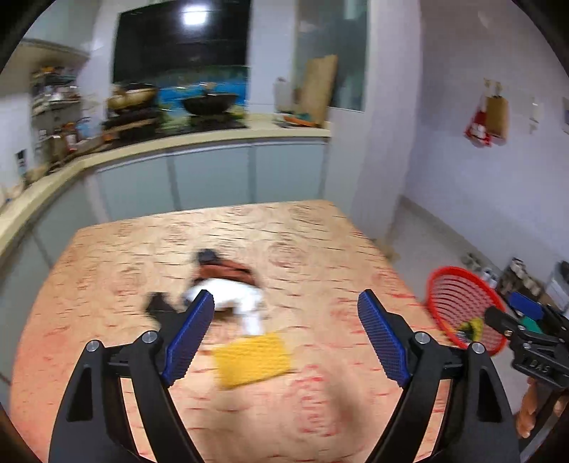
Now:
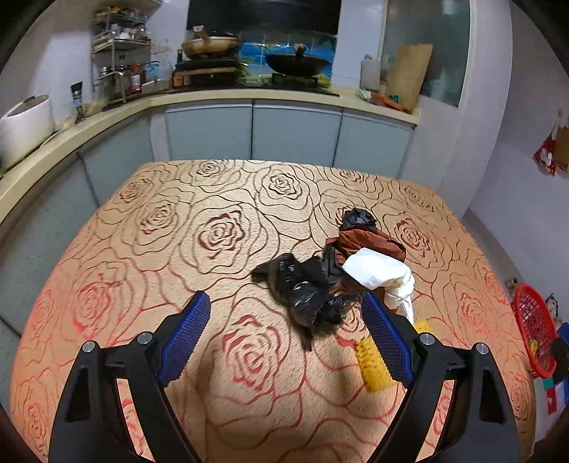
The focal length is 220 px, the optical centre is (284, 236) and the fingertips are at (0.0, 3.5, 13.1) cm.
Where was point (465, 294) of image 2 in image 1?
[340, 298]
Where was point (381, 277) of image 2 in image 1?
[218, 300]
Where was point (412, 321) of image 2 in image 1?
[260, 333]
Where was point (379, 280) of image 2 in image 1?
[219, 303]
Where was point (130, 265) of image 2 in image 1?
[72, 314]
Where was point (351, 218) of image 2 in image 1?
[201, 257]
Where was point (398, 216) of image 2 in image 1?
[275, 238]
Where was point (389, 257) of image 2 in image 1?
[235, 282]
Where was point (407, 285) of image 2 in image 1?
[245, 303]
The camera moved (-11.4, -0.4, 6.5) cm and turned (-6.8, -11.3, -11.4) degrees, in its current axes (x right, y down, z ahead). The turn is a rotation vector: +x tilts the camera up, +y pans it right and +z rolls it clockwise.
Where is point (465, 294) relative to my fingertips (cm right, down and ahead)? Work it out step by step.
Same point in image 1: (340, 298)
Lens distortion: too large to triangulate
Depth by eye ~ 20.2 cm
Right of the camera ~ 23.2 cm
Down from the camera ~ 7.4 cm
Offset = (right, down, depth) - fingertips = (23.2, 7.4, 20.2) - (0.0, 3.5, 13.1) = (23.2, 3.9, 7.1) cm
Would the fingertips close on that exact spot? no
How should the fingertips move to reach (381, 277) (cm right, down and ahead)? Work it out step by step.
Same point in image 1: (218, 300)
Lens distortion: too large to triangulate
Depth by eye ~ 16.6 cm
Right of the camera ~ 8.0 cm
Down from the camera ~ 3.4 cm
Offset = (right, down, depth) - fingertips = (8.0, 3.4, 16.6) - (0.0, 3.5, 13.1) = (8.0, -0.1, 3.5) cm
Would the fingertips close on that exact spot? no
